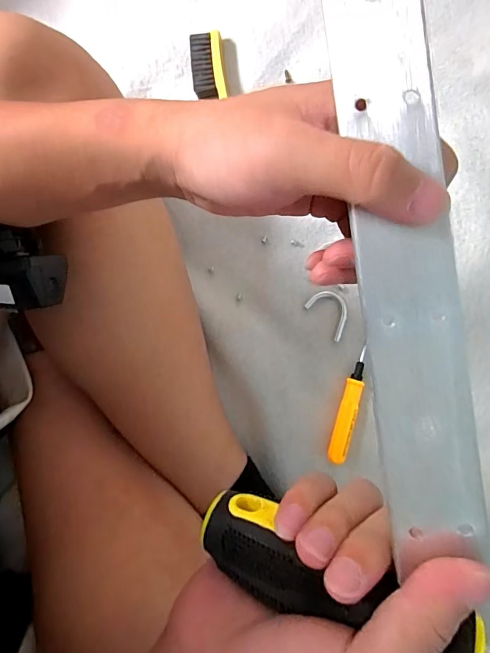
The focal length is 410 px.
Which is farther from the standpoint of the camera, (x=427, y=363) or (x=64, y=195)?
(x=64, y=195)

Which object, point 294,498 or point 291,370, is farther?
point 291,370

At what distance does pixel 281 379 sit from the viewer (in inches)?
14.41

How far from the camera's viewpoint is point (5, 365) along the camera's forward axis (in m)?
0.339

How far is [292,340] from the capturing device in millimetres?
370

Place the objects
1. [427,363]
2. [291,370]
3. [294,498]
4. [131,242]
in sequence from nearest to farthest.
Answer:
[427,363]
[294,498]
[131,242]
[291,370]

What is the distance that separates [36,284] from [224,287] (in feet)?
0.579

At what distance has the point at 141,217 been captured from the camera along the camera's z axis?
28.1cm

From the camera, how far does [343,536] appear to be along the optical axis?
0.165 metres

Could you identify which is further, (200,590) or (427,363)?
(200,590)

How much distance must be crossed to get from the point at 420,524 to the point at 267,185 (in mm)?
130

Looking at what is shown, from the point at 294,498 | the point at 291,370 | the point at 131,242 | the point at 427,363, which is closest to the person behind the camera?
the point at 427,363

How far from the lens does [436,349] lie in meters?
0.144

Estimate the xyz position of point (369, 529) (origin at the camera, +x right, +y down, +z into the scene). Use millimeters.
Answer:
(47, 75, 166)

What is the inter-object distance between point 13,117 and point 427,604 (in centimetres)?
24.7

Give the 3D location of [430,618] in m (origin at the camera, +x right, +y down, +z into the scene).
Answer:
(0.059, 0.090, 0.143)

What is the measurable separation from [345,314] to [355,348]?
31mm

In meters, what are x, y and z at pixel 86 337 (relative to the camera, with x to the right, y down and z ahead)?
(-0.106, 0.004, 0.290)

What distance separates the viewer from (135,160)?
0.562ft

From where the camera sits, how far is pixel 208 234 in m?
0.383

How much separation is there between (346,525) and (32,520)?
223 millimetres

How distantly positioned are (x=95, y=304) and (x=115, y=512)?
13.5 cm

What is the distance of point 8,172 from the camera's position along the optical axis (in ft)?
0.619
